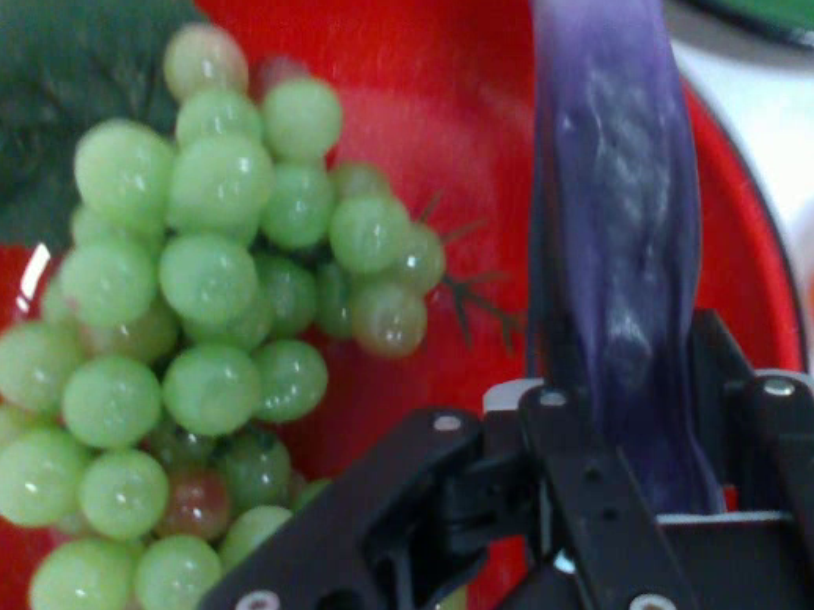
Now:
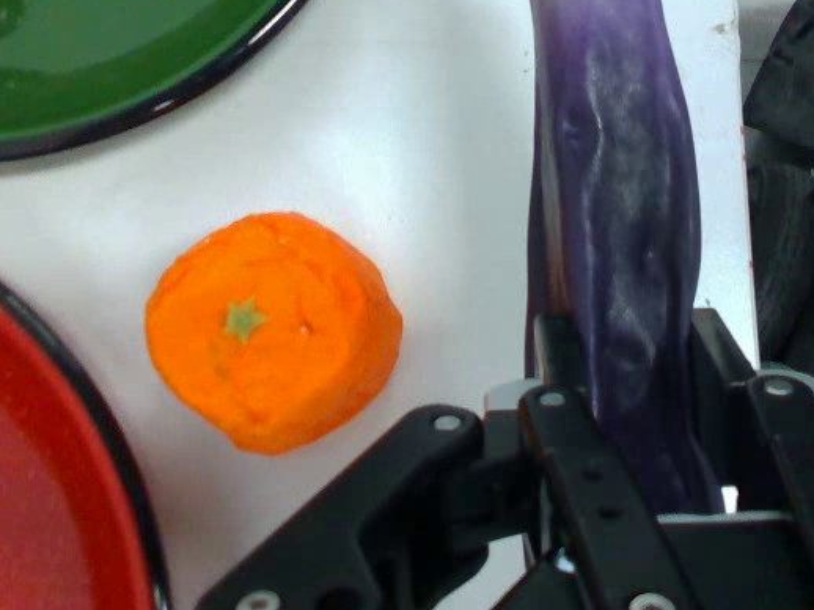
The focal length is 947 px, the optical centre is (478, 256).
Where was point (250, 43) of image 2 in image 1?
out of view
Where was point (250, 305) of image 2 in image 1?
out of view
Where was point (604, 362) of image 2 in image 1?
moved
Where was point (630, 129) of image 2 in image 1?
moved
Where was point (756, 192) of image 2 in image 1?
out of view
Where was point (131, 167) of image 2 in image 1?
out of view
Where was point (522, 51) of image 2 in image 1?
out of view
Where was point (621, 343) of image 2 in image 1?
moved
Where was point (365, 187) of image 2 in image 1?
out of view
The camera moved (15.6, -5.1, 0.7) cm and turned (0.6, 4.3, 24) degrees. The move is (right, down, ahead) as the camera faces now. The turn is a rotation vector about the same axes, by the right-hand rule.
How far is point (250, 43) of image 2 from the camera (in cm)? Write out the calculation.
In image 1: out of view, so can't triangulate
Depth by eye ~ 25.6 cm
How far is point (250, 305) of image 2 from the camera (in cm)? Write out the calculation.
In image 1: out of view, so can't triangulate
Depth by eye ~ 22.3 cm
